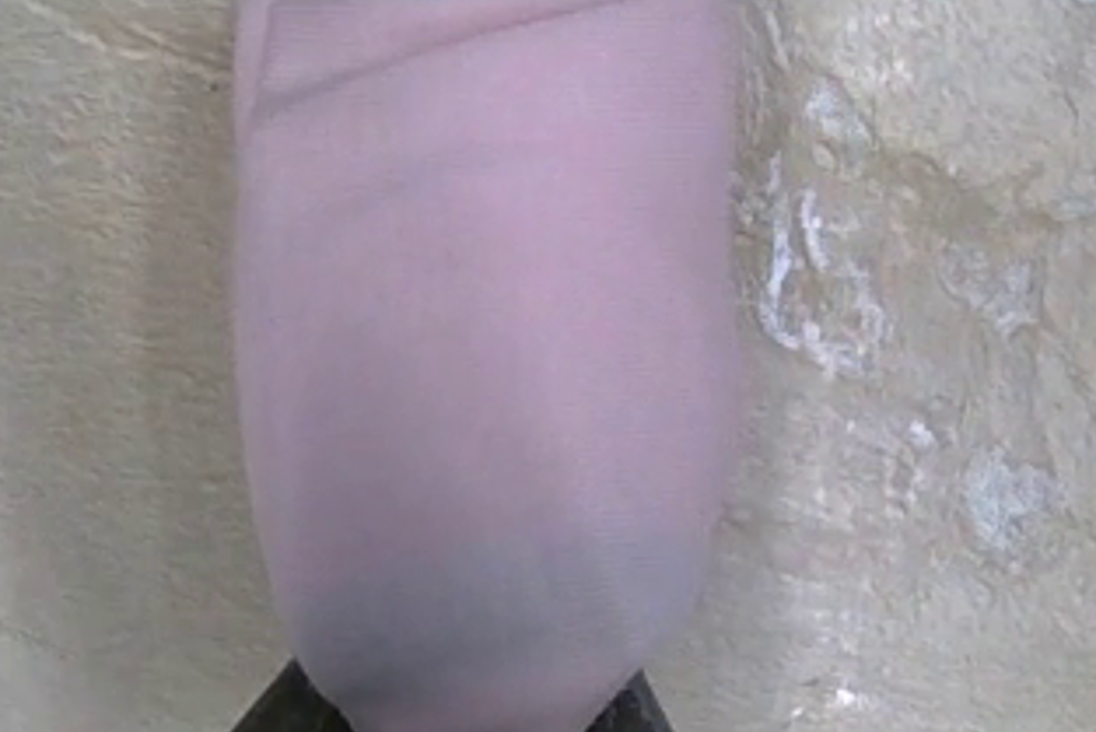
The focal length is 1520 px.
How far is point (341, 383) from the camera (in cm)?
10.8
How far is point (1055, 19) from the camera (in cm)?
14.2
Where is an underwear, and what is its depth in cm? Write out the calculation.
Pixel: (488, 351)
Edge pixels: (271, 577), (698, 577)
Size in pixels = 698 − 271 = 427 px
Physical size ≈ 3.2 cm
Distance = focal length × physical size ÷ size in pixels = 1520 × 3.2 ÷ 427 = 11.4 cm
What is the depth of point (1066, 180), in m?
0.147
